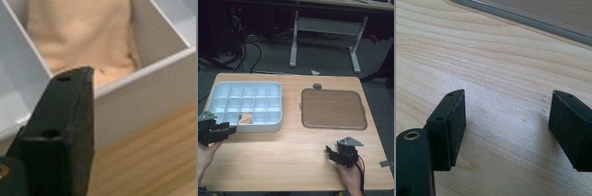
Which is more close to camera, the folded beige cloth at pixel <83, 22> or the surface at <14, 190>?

Going with the surface at <14, 190>.

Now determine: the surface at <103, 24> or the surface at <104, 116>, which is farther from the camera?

That's the surface at <103, 24>.

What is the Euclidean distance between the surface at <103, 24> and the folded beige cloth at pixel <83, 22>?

I'd say 1.1 centimeters.

